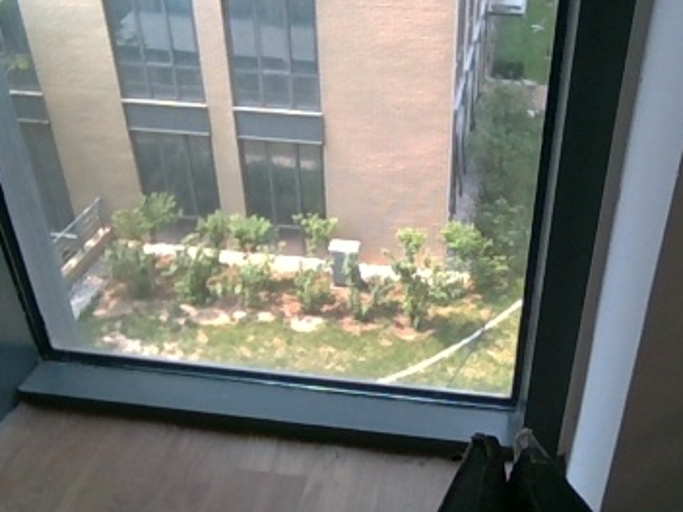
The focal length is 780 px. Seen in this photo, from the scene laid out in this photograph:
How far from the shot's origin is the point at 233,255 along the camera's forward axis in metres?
1.054

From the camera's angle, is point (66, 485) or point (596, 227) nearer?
point (596, 227)

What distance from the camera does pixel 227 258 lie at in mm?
1058

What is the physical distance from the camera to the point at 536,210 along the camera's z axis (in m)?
0.888

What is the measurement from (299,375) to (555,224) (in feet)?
1.724

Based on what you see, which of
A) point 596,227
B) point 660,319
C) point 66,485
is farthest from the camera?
point 66,485

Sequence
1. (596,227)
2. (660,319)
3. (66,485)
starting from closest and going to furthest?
(660,319)
(596,227)
(66,485)

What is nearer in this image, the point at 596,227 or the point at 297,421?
the point at 596,227

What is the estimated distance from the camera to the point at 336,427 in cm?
107.7

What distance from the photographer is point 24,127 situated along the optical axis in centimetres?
102.8

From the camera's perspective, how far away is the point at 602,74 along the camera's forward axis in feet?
2.146

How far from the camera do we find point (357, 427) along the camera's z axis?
1070mm

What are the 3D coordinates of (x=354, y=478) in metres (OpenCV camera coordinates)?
(0.018, 0.302, 1.044)

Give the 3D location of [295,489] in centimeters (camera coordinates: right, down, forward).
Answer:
(-6.0, 31.2, 103.1)

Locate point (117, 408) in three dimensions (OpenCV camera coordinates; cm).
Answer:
(-32.6, 22.5, 116.7)

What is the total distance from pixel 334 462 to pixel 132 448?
28.9cm

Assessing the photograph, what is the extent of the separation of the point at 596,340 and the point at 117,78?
625 mm

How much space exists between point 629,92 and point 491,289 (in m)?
0.387

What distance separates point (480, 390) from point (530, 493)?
40.49 inches

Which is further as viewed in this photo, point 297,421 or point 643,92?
point 297,421

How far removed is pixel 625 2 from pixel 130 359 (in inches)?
34.72

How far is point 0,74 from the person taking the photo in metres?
1.002

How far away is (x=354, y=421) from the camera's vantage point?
1080 mm
